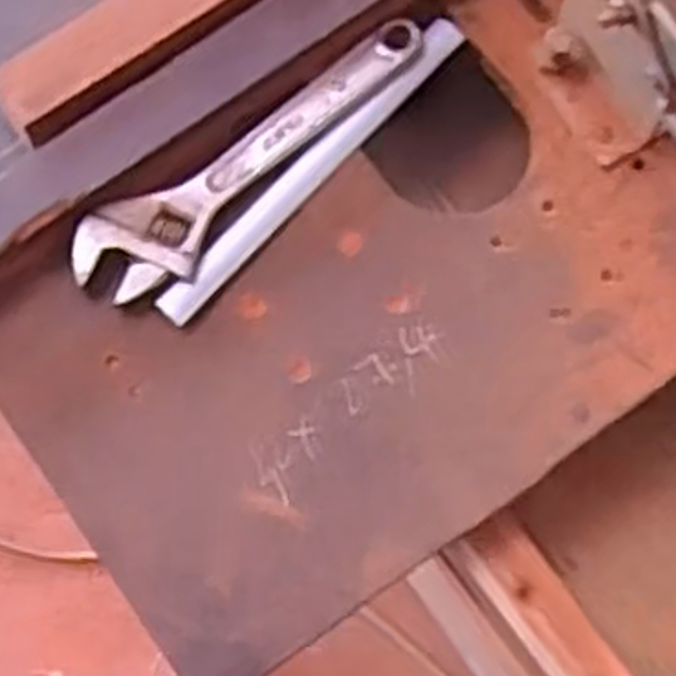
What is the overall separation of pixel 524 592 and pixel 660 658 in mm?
76

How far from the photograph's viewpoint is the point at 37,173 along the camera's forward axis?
1.809 ft

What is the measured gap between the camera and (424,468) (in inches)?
21.09

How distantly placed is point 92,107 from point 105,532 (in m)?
0.193

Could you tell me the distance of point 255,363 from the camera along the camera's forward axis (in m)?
0.549

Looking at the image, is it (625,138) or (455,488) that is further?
(625,138)

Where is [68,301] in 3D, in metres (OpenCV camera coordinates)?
(-0.122, -0.017, 0.548)

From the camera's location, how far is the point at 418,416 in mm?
544

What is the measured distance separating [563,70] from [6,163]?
264 millimetres

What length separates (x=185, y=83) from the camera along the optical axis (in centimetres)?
56.8

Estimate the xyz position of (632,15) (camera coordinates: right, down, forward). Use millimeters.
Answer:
(116, -128, 505)

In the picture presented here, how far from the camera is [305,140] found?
22.67 inches

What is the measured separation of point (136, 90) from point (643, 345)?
0.256m

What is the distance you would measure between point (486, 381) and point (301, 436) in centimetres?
8.6

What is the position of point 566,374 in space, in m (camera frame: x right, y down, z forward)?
(0.101, 0.017, 0.553)

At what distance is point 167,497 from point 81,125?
17.4cm

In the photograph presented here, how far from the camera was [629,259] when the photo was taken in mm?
570

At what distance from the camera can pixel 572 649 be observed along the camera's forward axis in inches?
21.21

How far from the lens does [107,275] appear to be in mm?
549
